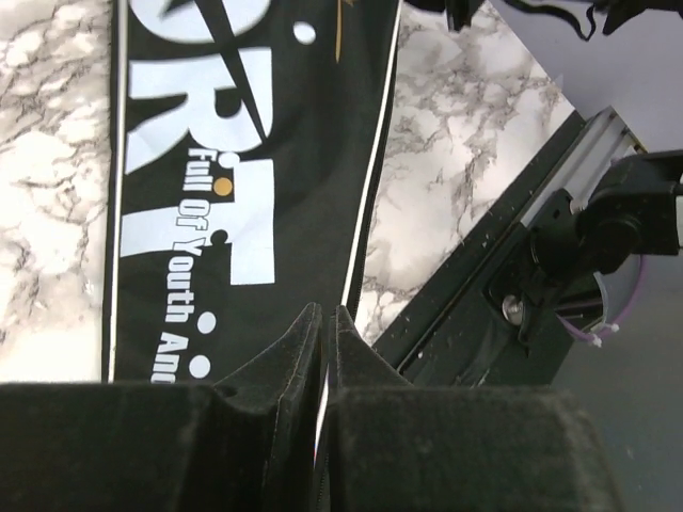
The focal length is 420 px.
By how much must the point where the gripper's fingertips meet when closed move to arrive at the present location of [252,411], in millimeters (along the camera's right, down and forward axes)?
(-3, -4, -108)

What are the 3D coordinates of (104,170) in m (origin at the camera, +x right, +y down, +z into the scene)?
(-0.168, -0.064, 0.290)

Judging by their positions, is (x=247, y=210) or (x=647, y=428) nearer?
(x=247, y=210)

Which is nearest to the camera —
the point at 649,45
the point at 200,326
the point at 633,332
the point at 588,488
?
the point at 588,488

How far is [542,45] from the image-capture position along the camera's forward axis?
23.40 inches

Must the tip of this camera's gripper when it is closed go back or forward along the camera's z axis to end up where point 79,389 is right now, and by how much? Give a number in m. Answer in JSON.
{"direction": "back", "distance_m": 0.115}

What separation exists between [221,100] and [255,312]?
171 millimetres

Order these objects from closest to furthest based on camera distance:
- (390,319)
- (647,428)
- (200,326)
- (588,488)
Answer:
(588,488)
(200,326)
(390,319)
(647,428)

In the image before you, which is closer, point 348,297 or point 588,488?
point 588,488

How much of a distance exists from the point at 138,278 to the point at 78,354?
57mm

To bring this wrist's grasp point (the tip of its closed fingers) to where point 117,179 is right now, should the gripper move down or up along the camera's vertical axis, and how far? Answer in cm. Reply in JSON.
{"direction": "up", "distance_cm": 7.6}

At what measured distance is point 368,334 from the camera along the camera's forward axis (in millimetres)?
342

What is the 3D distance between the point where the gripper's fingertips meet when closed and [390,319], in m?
0.213

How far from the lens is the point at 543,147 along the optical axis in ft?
1.705

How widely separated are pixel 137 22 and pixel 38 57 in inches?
2.94

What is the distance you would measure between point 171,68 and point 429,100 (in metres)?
0.262

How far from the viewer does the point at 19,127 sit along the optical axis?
10.82 inches

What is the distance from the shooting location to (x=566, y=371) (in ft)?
1.381

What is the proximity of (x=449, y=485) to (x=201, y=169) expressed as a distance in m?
0.319

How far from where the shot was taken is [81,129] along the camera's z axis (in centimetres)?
29.1

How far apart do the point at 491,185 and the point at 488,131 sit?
70mm

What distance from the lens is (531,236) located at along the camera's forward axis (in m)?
0.446

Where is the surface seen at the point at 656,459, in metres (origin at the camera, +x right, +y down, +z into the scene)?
(0.332, 0.210, 0.439)

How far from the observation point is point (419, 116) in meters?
0.439

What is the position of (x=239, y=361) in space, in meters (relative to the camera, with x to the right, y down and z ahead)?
(-0.071, 0.068, 0.285)

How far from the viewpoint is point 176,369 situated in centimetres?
27.0

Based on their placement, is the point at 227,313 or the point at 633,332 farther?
the point at 633,332
